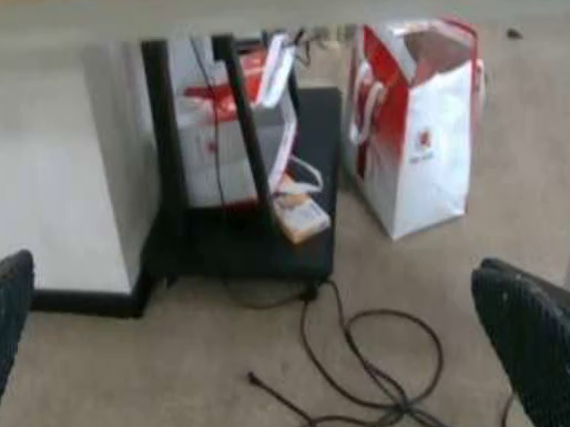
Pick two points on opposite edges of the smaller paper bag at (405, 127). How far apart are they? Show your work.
Real size: about 28.7 cm
Opposite edges: (344, 123), (474, 132)
Apparent size = sqrt((474 - 344)^2 + (132 - 123)^2) = 130 px
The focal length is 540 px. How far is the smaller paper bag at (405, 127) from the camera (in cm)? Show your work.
Distance from the camera = focal length * real size / apparent size = 540 * 28.7 / 130 = 119.2 cm
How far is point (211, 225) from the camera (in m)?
1.23
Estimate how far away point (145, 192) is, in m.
1.22
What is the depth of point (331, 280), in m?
1.17
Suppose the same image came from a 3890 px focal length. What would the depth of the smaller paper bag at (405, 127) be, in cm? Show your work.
Distance from the camera = focal length * real size / apparent size = 3890 * 28.7 / 130 = 858.8 cm
